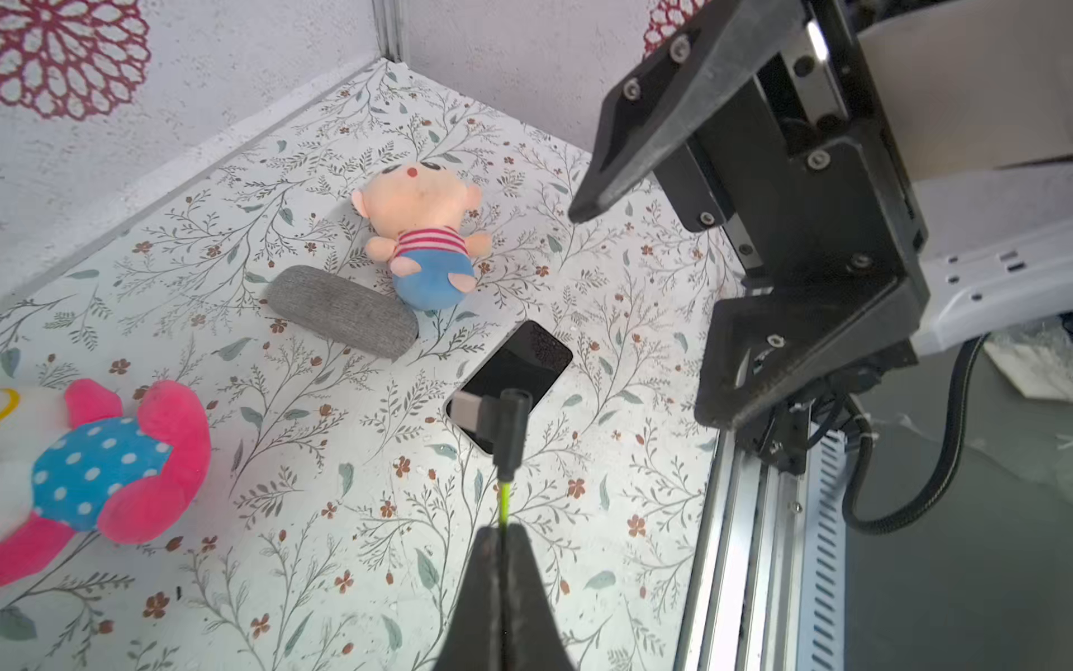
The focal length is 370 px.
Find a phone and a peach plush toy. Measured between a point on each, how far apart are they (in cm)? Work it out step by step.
Phone: pixel (531, 359), depth ≈ 41.1 cm
Peach plush toy: pixel (415, 201), depth ≈ 39.9 cm
Gap across the image ≈ 20.0 cm
Depth gap = 41.1 − 39.9 = 1.2 cm
Distance = √(gap across the image² + depth gap²) = √(20.0² + 1.2²) = 20.0 cm
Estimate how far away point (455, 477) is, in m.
0.348
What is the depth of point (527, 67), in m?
0.656
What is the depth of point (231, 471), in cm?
32.8
